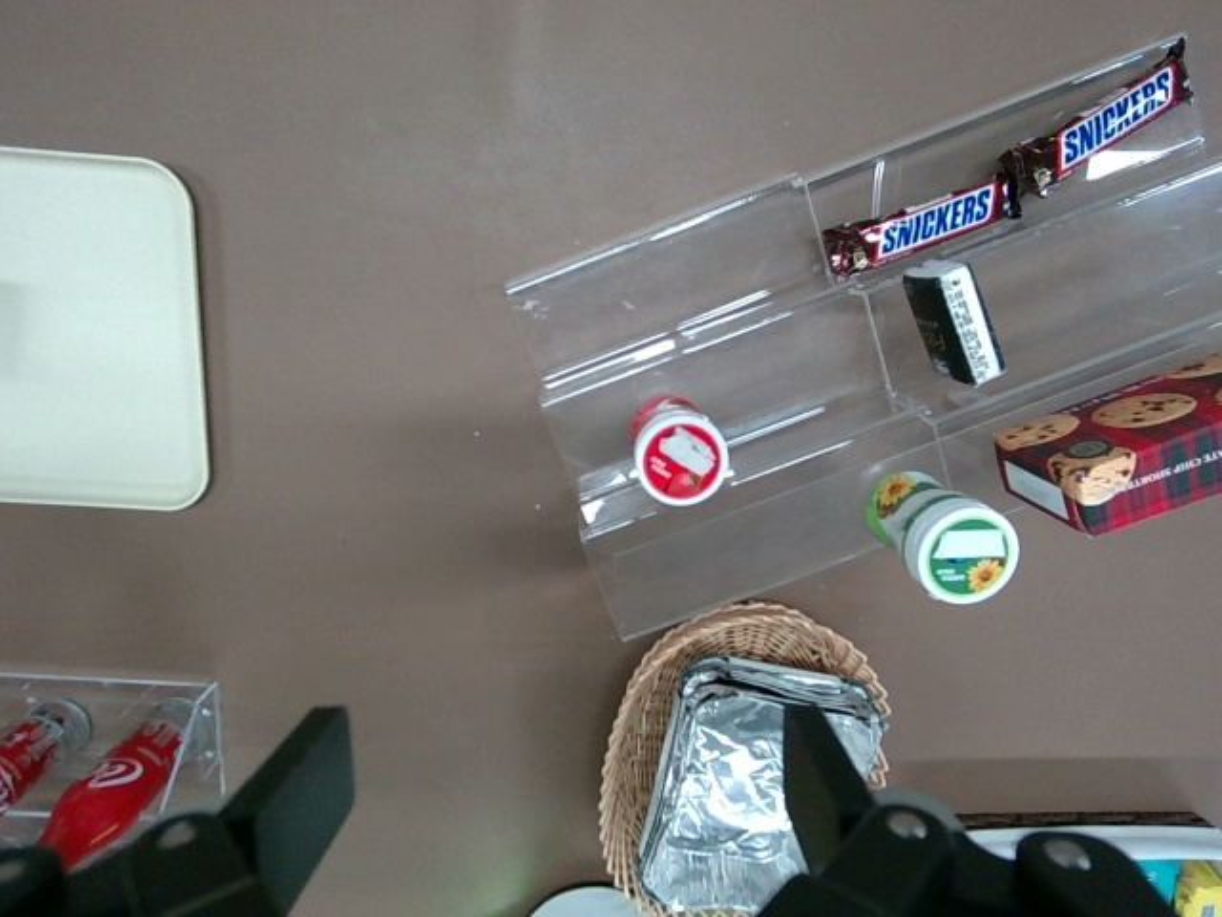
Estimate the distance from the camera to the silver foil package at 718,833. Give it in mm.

563 mm

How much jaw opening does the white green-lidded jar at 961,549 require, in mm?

46 mm

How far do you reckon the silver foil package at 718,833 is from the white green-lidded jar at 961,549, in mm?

320 mm

